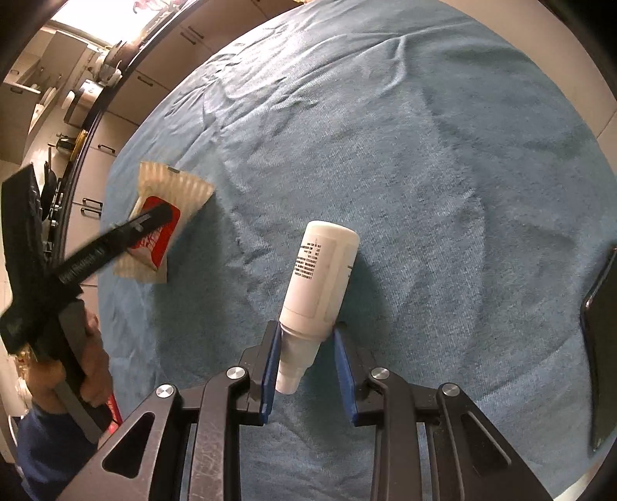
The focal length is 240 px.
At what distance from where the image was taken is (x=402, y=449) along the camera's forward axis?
0.143 ft

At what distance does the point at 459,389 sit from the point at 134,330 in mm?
327

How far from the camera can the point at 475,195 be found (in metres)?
0.108

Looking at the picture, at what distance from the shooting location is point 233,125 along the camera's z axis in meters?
0.199

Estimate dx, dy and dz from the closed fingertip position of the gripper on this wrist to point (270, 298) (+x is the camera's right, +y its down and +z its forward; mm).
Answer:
(-23, -15, 27)

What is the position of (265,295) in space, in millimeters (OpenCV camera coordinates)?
(-26, 20, 158)

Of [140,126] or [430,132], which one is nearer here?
[430,132]

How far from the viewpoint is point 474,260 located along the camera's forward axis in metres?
0.106

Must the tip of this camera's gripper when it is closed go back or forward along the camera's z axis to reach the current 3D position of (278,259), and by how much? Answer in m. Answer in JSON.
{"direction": "forward", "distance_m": 0.028}

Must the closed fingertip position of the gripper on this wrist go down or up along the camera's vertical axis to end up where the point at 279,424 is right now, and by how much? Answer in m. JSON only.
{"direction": "down", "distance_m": 0.077}

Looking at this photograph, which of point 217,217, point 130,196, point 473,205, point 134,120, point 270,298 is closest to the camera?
point 473,205

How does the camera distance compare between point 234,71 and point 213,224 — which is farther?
point 234,71

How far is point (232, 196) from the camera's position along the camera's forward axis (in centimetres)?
18.3

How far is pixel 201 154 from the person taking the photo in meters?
0.214

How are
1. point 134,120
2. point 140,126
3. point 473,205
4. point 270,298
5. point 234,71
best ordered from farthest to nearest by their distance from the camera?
point 134,120 > point 140,126 > point 234,71 > point 270,298 > point 473,205

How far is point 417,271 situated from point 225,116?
23.7cm

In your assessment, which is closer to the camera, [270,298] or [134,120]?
[270,298]

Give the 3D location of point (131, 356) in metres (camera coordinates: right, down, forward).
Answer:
(-0.234, 0.122, 0.240)

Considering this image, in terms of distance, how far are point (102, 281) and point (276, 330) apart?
40.3 cm

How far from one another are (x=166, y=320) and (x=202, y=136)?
0.665ft

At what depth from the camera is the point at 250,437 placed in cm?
15.1

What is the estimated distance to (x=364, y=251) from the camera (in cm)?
13.4

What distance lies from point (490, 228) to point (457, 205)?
0.079 ft

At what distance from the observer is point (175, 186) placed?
0.181 metres

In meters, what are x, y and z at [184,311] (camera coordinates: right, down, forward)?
(-0.110, 0.042, 0.195)

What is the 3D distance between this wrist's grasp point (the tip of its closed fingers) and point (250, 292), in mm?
55
